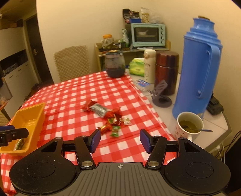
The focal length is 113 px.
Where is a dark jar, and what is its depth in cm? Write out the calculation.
Pixel: (115, 65)
Edge pixels: (104, 65), (125, 63)
Size in the image = √((125 − 104)² + (65 − 63)²) = 21 px
Physical size ≈ 12.6 cm
Depth = focal length × physical size / size in the image = 113 × 12.6 / 21 = 67.8 cm
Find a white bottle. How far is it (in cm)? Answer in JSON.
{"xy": [149, 65], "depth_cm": 54.5}
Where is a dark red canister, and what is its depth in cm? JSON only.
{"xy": [166, 72], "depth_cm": 44.7}
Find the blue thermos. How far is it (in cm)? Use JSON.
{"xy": [199, 67], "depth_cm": 23.4}
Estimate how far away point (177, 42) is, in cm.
101.6
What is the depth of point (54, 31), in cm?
108.3
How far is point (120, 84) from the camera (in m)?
0.613
